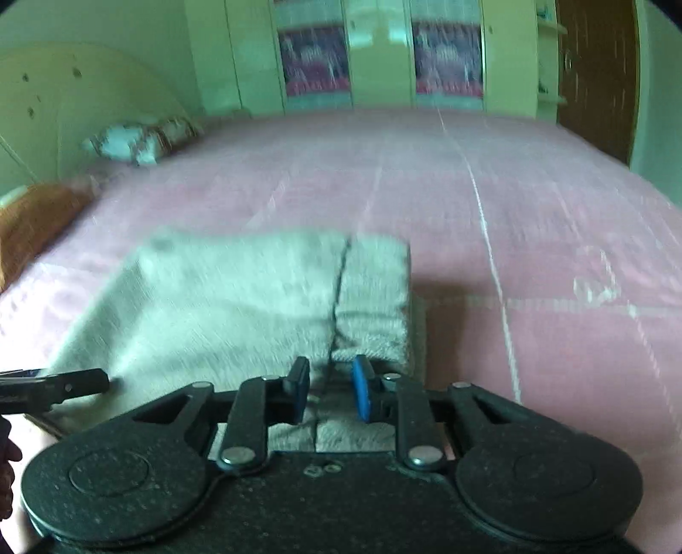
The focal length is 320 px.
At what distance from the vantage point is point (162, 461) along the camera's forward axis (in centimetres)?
5.0

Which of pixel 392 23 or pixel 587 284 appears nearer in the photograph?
pixel 587 284

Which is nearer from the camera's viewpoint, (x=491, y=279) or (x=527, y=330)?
(x=527, y=330)

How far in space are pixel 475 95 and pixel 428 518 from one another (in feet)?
6.41

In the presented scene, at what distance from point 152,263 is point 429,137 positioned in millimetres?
664

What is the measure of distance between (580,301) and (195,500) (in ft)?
1.05

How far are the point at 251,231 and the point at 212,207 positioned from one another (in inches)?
5.29

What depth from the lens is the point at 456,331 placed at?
232mm

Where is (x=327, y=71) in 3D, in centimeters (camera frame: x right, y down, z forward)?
(-4.7, -124.9, 150.9)

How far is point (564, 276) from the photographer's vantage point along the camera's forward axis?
0.27 metres

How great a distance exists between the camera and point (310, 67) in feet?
4.93

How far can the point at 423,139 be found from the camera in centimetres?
65.4

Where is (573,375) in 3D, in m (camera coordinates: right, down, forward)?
(0.175, 0.063, 0.181)

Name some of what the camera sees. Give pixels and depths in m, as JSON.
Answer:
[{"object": "pink quilted bed", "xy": [490, 205], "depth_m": 0.391}]

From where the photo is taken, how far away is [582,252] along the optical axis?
0.29 meters

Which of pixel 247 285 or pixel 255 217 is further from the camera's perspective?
pixel 255 217

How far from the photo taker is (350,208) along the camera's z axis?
16.41 inches

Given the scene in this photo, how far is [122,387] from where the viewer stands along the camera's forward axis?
18.4cm
